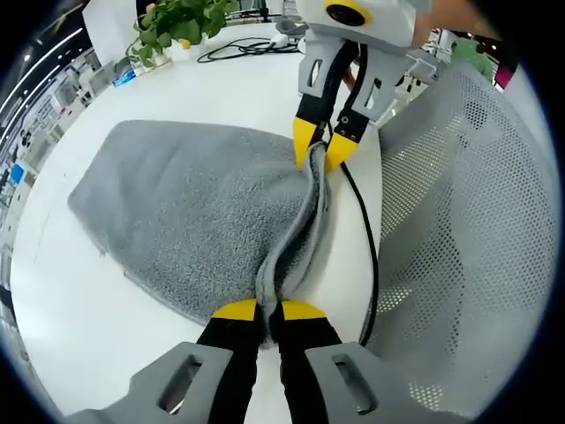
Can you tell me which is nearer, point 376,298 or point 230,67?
point 376,298

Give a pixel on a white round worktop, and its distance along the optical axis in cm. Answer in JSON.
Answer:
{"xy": [221, 88], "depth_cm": 26.1}

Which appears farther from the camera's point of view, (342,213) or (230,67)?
(230,67)

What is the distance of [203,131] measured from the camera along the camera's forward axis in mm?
187

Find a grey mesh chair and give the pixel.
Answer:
[468, 221]

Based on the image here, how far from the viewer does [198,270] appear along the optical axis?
12.1 cm

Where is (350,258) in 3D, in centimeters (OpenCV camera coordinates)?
(5.8, 3.4, 13.8)

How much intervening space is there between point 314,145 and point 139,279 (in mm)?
191

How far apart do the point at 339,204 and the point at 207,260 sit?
11.7cm

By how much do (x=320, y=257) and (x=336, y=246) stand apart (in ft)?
0.052

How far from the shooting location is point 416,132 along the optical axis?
5.64 inches

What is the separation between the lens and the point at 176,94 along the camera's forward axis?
0.272 meters

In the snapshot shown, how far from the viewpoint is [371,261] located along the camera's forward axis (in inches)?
5.38

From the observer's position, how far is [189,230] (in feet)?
0.443

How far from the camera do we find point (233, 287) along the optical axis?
117mm

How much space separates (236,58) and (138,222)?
0.460 meters

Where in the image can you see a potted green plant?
(177, 22)

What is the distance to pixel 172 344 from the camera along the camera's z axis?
106mm

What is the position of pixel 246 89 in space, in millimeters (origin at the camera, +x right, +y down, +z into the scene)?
(-50, -204, 253)

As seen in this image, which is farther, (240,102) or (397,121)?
(240,102)
